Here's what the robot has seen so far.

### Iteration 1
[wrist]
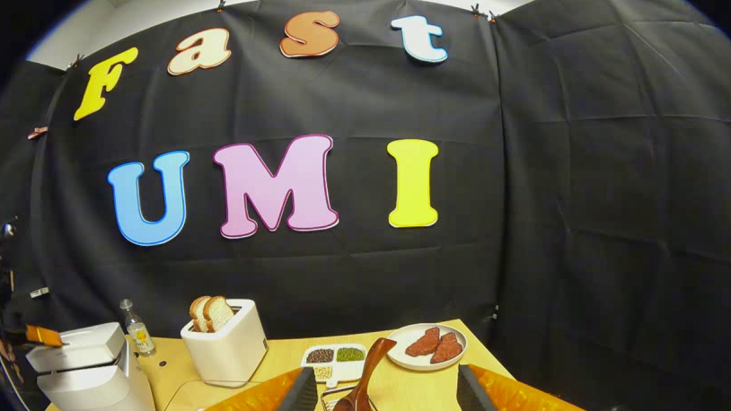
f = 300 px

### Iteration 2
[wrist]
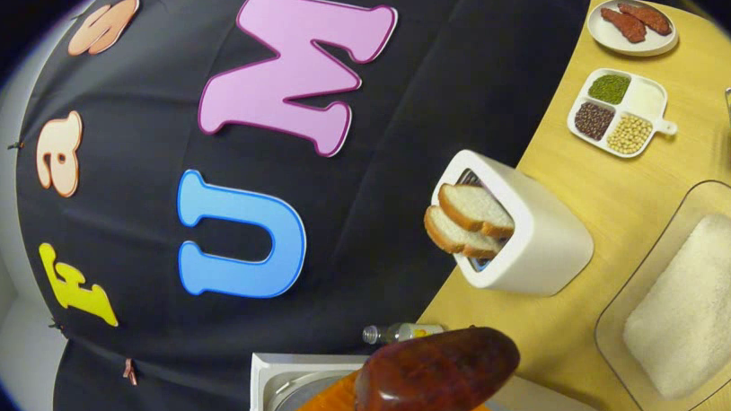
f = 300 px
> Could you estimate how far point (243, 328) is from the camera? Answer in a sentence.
It's roughly 0.585 metres from the lens.
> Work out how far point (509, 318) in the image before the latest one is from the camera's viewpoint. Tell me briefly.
Somewhere near 0.875 metres.
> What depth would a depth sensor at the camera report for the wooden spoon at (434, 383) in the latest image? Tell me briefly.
Depth: 0.057 metres.
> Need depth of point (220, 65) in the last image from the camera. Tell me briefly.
Maybe 0.418 metres.
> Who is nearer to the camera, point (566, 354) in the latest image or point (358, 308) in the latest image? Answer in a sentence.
Point (566, 354) in the latest image is the nearer one.
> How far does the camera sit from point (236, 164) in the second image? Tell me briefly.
Maybe 0.497 metres.
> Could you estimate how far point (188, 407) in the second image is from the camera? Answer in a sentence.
The depth is 0.551 metres.
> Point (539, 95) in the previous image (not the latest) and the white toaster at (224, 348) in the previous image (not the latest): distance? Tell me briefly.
Looks like 1.213 metres.
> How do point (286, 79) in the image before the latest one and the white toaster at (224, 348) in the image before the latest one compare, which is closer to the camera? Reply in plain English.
The white toaster at (224, 348) in the image before the latest one, it seems.
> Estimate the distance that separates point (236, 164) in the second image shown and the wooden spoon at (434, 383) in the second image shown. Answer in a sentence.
That's roughly 0.529 metres.
